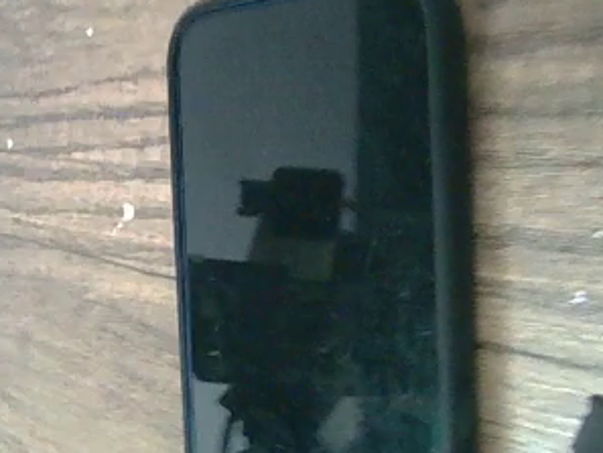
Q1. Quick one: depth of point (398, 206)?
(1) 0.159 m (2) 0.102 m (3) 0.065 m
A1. 1

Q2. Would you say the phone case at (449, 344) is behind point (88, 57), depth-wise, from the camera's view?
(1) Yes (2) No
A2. 2

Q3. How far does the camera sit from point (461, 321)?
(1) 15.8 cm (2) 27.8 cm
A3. 1

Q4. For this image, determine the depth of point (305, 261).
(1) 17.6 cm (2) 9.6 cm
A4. 1

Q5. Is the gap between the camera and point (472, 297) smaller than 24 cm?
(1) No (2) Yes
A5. 2

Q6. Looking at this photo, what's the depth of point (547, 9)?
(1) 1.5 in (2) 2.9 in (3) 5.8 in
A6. 3

